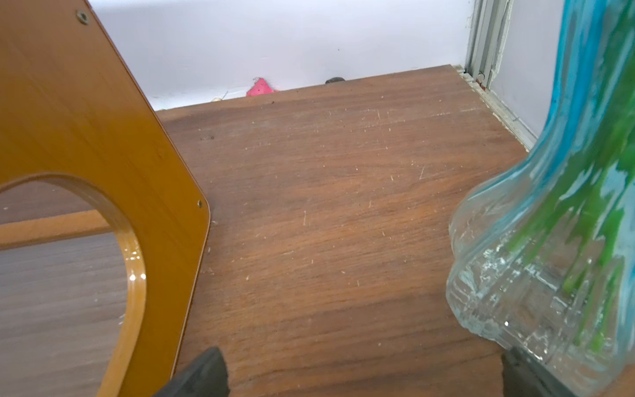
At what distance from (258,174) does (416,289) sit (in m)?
0.189

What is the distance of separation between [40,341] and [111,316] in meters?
0.043

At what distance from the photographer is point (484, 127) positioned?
0.301 meters

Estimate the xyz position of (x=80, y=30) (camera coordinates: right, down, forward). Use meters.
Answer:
(-0.117, -0.079, 0.169)

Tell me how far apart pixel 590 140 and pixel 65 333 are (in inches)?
12.50

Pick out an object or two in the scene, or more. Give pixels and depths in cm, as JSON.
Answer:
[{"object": "blue-tinted vase", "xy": [621, 226], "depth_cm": 9.9}]

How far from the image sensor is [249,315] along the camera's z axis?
21.2cm

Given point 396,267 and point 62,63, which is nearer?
point 62,63

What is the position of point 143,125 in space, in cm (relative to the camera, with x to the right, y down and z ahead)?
(-10.7, -4.3, 20.5)

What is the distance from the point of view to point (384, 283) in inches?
8.13

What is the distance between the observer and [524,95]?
0.356 m

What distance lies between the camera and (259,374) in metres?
0.185

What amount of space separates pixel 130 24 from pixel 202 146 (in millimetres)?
160

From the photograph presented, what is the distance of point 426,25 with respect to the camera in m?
0.391

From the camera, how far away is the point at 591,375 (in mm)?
129

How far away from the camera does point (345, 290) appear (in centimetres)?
20.9

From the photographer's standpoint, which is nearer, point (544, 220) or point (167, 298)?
point (544, 220)

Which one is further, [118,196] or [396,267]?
[396,267]
